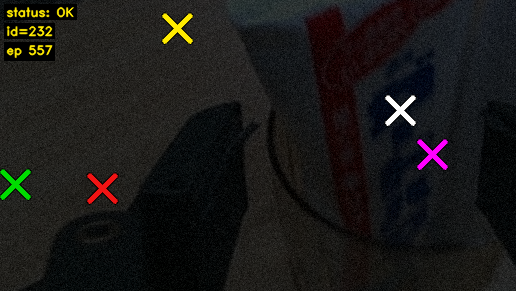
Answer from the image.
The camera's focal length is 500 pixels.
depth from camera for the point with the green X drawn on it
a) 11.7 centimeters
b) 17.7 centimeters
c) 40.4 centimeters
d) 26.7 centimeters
d
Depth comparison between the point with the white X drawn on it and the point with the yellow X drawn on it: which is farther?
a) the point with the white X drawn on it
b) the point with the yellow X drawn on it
b
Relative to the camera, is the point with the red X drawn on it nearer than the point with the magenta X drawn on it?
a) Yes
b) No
b
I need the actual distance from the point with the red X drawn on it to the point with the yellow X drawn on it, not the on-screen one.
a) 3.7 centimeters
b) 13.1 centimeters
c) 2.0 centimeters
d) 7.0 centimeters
b
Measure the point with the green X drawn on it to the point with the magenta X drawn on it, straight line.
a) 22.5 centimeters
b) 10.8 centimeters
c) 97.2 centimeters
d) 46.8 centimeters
a
